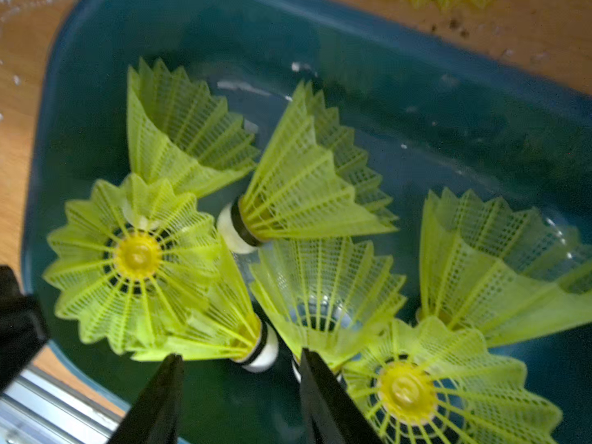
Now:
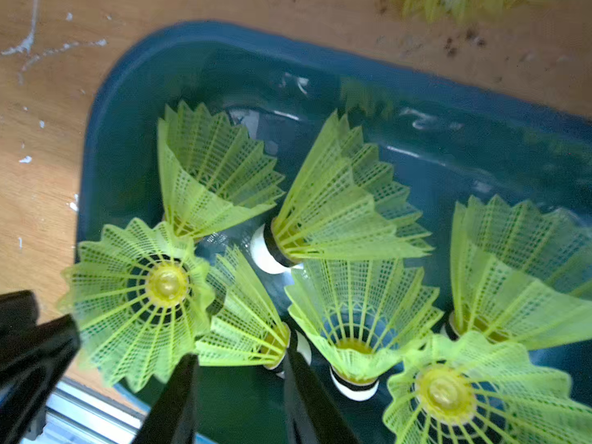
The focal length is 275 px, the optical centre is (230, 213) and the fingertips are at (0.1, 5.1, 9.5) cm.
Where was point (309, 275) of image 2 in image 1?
[278, 258]
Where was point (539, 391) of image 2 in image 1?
[496, 385]
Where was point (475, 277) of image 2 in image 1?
[441, 264]
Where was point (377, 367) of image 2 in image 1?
[337, 358]
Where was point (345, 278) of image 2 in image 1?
[315, 266]
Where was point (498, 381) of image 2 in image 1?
[458, 377]
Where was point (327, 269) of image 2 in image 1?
[298, 255]
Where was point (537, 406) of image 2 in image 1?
[494, 402]
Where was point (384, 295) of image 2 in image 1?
[353, 286]
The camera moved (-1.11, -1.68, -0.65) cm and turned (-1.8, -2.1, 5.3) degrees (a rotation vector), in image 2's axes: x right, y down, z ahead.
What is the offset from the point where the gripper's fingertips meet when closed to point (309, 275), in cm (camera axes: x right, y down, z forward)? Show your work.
Match in image 1: (278, 258)
Lens distortion: small
Without the rotation = (278, 258) rotated by (1.8, 2.1, -5.3) degrees = (292, 244)
Parallax in y = 244 - 275 = -31 px
Pixels from centre = 244 - 213 = 31 px
Depth = (focal length × move down - pixels from centre × move ahead) / parallax = (275 × (-1.68) - 31 × (-0.65)) / (-31) = (-462 - (-20.15)) / (-31) = -441.85 / (-31) = 14.3 cm
Right of the camera ≈ 4.1 cm
Down from the camera ≈ 3.0 cm
From the fingertips = (right, down, depth) - fingertips = (4.1, 3.0, 14.3) - (0.1, 5.1, 9.5) = (4.0, -2.1, 4.8) cm
Between the fingers? no
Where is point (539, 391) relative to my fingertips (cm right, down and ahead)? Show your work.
Match in image 1: (496, 385)
Lens distortion: small
Without the rotation = (496, 385) rotated by (1.8, 2.1, -5.3) degrees = (526, 353)
Parallax in y = 353 - 391 = -38 px
Pixels from centre = 353 - 213 = 140 px
Depth = (focal length × move down - pixels from centre × move ahead) / parallax = (275 × (-1.68) - 140 × (-0.65)) / (-38) = (-462 - (-91)) / (-38) = -371 / (-38) = 9.8 cm
Right of the camera ≈ 11.0 cm
Down from the camera ≈ 5.9 cm
From the fingertips = (right, down, depth) - fingertips = (11.0, 5.9, 9.8) - (0.1, 5.1, 9.5) = (10.9, 0.8, 0.3) cm
Between the fingers? no
